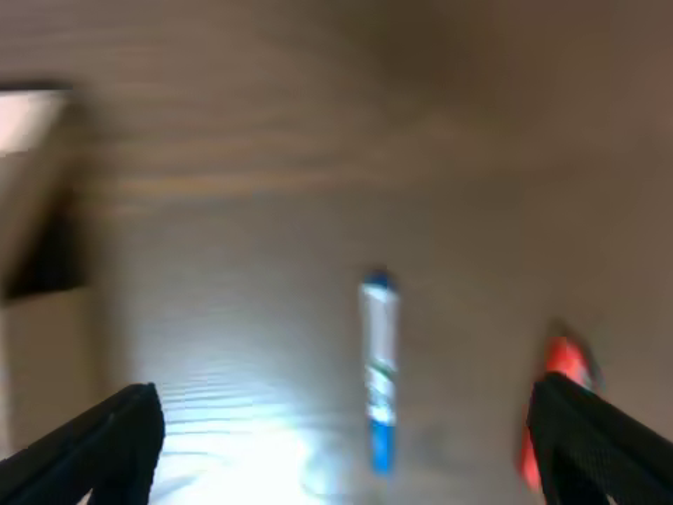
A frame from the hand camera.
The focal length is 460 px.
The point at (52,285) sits 0.315 m from the camera.
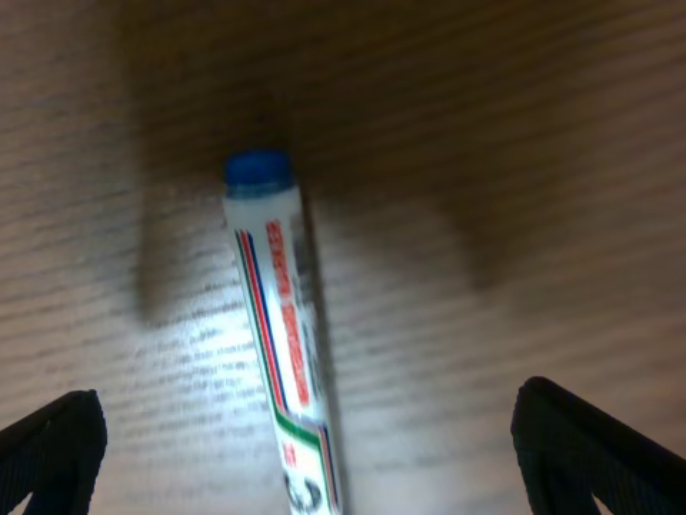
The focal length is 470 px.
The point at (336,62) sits 0.093 m from the camera.
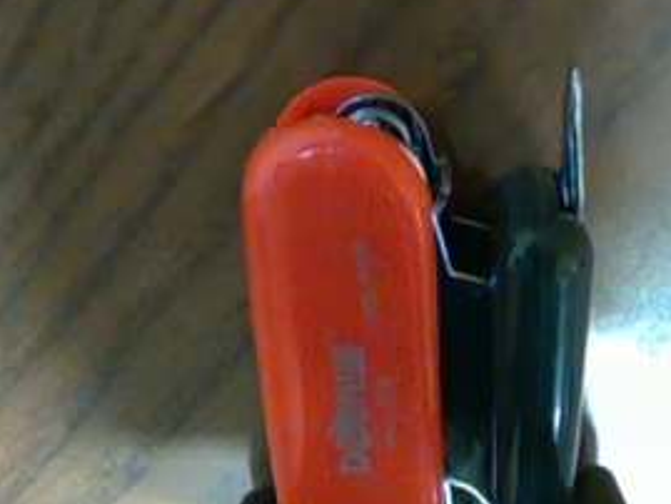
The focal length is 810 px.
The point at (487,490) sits 0.078 m from the camera.
